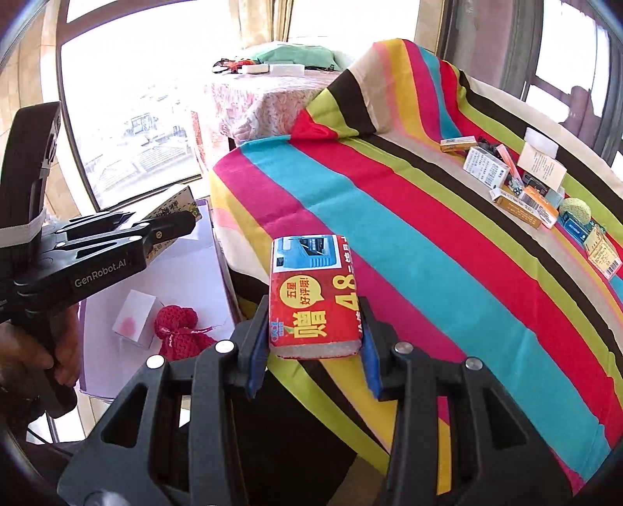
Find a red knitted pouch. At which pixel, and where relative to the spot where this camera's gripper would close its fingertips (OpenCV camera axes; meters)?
(177, 331), offset (-0.196, 0.089, 0.154)

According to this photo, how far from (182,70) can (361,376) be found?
133.2cm

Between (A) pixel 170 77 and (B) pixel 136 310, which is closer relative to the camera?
(B) pixel 136 310

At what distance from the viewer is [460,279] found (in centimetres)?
15.4

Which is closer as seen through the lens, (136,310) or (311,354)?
(311,354)

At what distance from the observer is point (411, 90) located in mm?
331

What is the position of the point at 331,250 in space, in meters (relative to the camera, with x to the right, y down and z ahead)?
(0.008, 0.004, 0.120)

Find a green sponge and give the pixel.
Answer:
(576,208)

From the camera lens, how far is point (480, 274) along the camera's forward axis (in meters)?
0.159

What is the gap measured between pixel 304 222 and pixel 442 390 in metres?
0.146

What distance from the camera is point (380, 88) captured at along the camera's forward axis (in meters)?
0.306

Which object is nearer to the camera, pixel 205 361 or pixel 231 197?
pixel 205 361

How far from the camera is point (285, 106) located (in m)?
0.294

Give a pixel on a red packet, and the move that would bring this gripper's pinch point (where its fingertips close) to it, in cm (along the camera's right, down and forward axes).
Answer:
(312, 292), offset (-0.3, -1.5, -2.5)

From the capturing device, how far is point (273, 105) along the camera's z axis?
0.928 feet

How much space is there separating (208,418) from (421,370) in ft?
0.208

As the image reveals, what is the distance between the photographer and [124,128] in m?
0.847

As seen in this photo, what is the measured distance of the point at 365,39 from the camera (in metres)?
0.501

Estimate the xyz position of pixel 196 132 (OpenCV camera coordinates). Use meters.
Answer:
(-0.508, -0.474, 0.858)

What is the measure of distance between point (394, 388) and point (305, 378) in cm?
17.7
